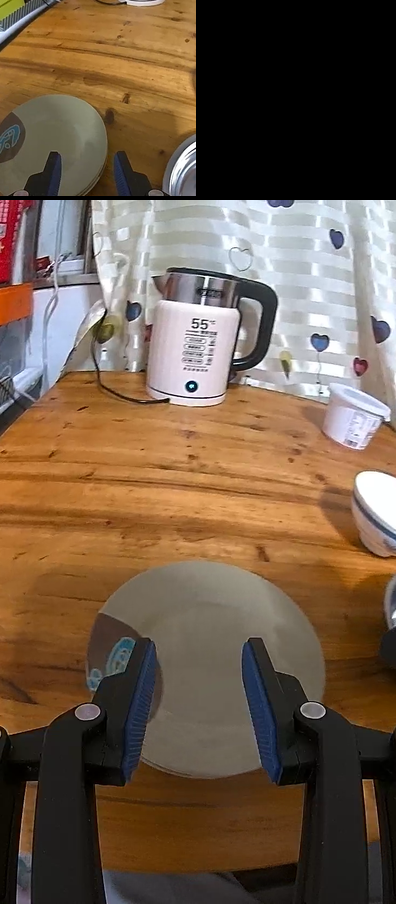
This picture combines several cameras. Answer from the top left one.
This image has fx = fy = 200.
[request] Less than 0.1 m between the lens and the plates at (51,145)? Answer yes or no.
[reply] no
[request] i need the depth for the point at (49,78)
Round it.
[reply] roughly 0.34 m
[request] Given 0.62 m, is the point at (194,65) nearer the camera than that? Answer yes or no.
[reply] yes
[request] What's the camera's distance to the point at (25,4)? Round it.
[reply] roughly 0.56 m
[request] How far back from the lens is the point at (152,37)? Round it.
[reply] roughly 0.38 m
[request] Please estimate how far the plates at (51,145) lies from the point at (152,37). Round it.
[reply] roughly 0.29 m
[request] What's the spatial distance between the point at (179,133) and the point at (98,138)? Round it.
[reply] roughly 0.11 m
